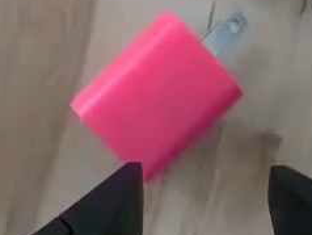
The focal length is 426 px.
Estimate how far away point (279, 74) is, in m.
0.164
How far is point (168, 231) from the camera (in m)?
0.160
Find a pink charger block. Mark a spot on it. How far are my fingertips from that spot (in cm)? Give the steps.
Where the fingertips would meet: at (205, 189), depth ≈ 11.0 cm
Pink charger block: at (157, 94), depth ≈ 12.3 cm
Forward = object depth − fingertip depth = 12.3 − 11.0 = 1.3 cm
Right of the fingertips ≈ -1.3 cm
Down from the fingertips ≈ -2.5 cm
Distance = √(forward² + right² + down²) = √(1.3² + (-1.3)² + (-2.5)²) = 3.1 cm
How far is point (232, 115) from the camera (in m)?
0.162
